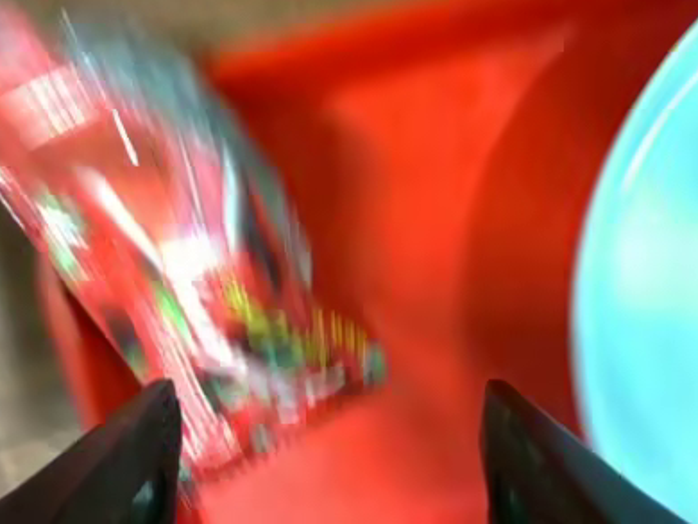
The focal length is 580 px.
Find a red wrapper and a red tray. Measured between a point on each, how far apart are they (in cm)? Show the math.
Red wrapper: pixel (86, 122), depth ≈ 11.1 cm
Red tray: pixel (432, 111), depth ≈ 14.5 cm
Offset across the image ≈ 7.2 cm
Depth offset = 14.5 - 11.1 = 3.4 cm
Straight-line distance = √(offset across the image² + depth offset²) = √(7.2² + 3.4²) = 8.0 cm
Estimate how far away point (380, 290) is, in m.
0.148
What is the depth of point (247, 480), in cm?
15.0
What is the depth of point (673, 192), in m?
0.139
